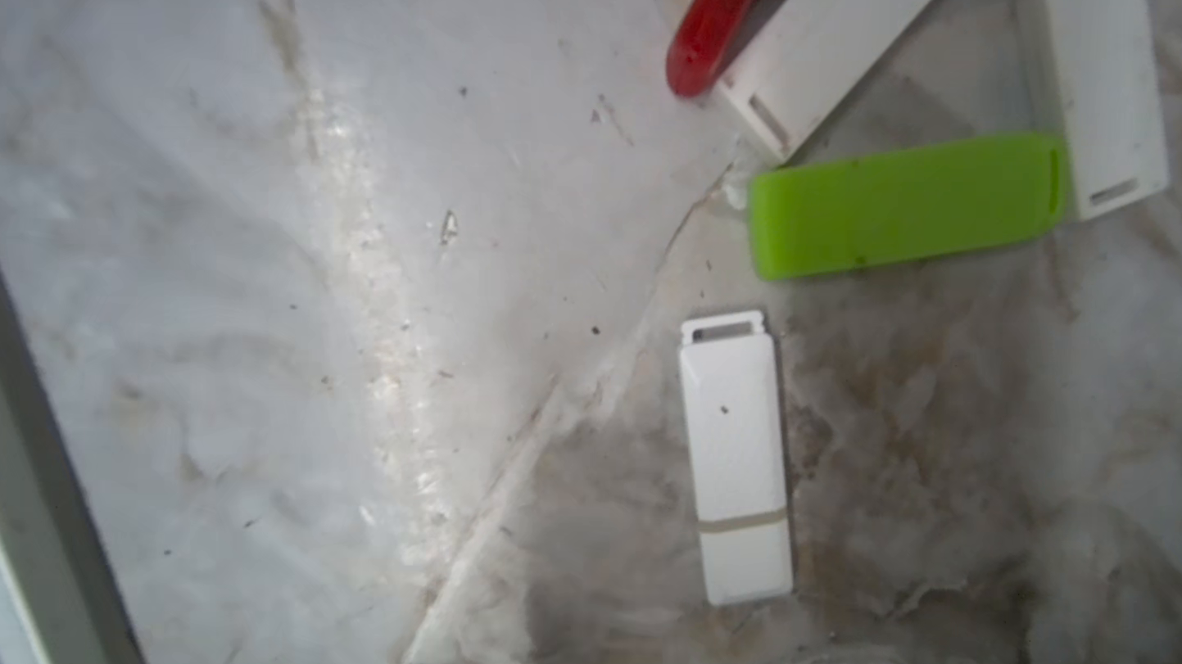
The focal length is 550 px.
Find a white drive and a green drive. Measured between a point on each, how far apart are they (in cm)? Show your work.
White drive: at (734, 465), depth ≈ 11.2 cm
Green drive: at (906, 205), depth ≈ 9.9 cm
Gap in the image plane ≈ 5.4 cm
Depth gap = 11.2 − 9.9 = 1.3 cm
Straight-line distance = √(gap in the image plane² + depth gap²) = √(5.4² + 1.3²) = 5.6 cm
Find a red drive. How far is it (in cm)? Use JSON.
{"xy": [722, 15], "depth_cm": 8.3}
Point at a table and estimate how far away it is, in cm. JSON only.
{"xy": [216, 286], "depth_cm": 10.2}
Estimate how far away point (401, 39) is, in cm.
9.6
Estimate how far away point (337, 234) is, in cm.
10.1
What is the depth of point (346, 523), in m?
0.11
